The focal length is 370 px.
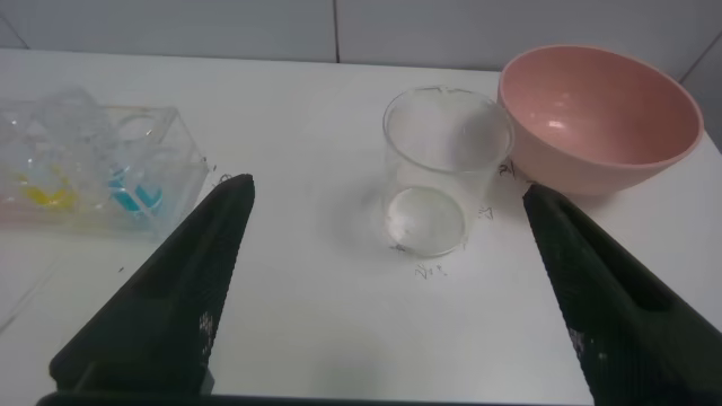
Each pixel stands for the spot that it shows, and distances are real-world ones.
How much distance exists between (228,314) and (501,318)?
7.70 inches

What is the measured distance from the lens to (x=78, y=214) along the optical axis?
31.4 centimetres

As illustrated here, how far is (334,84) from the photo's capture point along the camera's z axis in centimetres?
42.0

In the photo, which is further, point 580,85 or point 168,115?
point 580,85

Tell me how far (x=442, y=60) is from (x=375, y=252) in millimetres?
261

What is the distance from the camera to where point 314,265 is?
0.937 ft

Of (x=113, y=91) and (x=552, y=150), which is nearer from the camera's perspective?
(x=552, y=150)

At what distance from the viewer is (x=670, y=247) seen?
0.293 metres

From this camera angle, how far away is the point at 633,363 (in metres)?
0.072

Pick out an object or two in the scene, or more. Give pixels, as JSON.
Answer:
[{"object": "beaker", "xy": [446, 170]}]

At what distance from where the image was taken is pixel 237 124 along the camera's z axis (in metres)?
0.382

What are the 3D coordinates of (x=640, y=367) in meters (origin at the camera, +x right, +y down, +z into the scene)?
(0.055, 0.031, 0.070)

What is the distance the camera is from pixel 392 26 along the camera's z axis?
40.0cm

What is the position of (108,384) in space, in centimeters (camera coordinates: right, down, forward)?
(-4.2, 3.0, 6.1)

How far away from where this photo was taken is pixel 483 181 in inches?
8.77

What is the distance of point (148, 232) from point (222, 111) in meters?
0.157

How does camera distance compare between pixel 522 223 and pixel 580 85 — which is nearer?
pixel 522 223

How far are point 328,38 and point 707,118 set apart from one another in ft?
1.567
